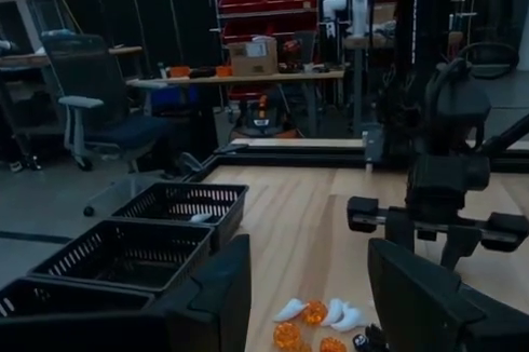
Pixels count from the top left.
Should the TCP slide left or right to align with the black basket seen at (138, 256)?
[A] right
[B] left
B
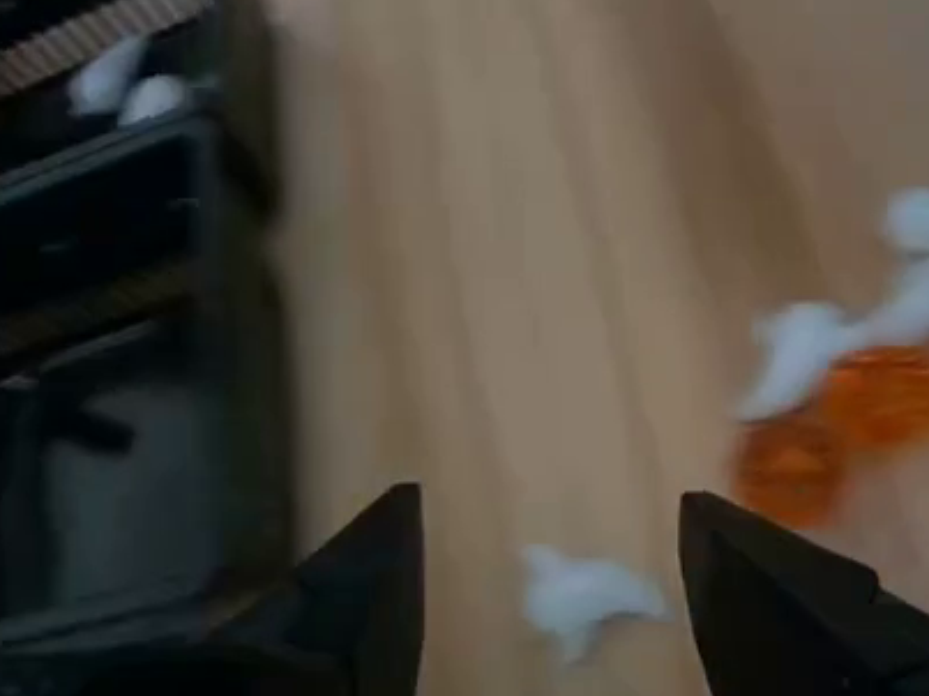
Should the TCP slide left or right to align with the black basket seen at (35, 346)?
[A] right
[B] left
B
